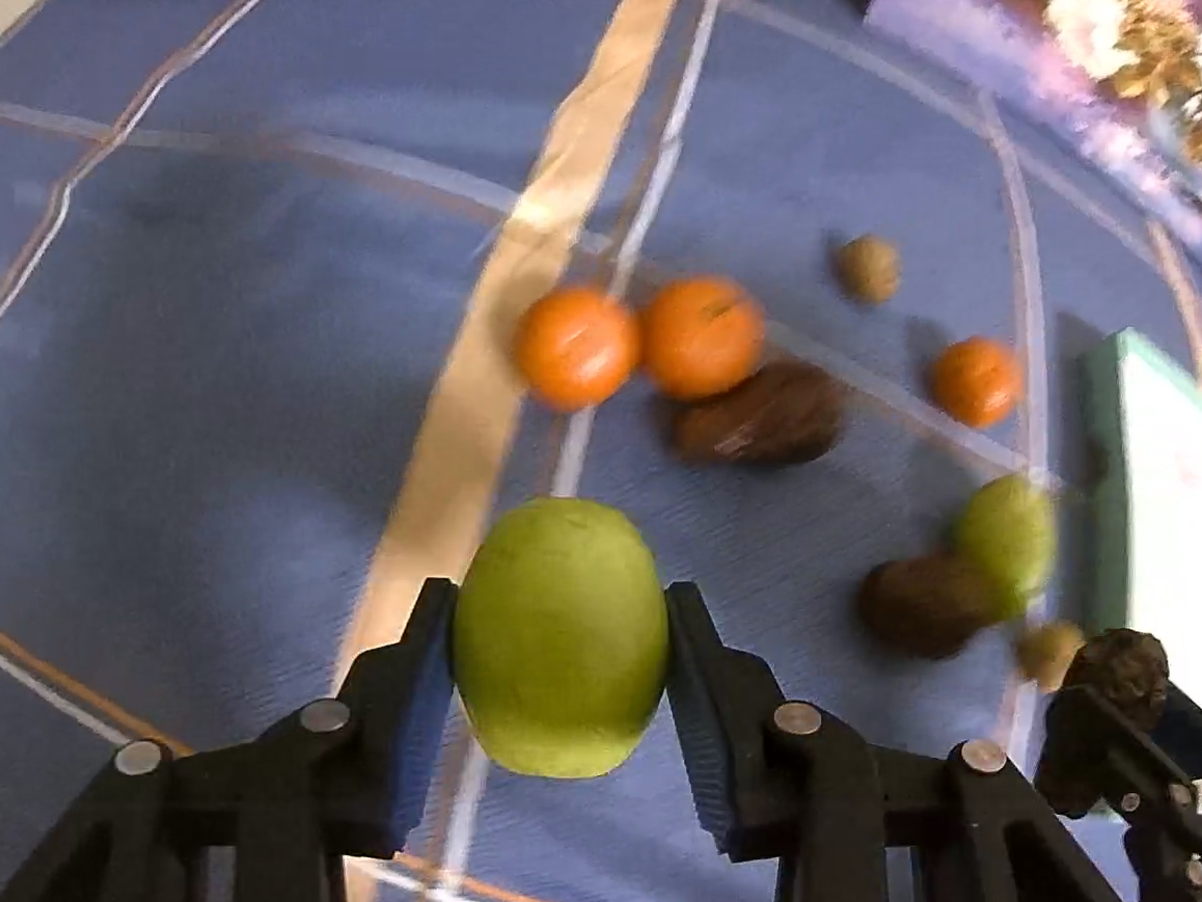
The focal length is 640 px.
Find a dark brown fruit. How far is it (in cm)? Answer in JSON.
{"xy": [781, 415], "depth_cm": 18.0}
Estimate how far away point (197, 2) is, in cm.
25.9
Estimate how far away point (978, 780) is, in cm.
5.9
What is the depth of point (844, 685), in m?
0.174
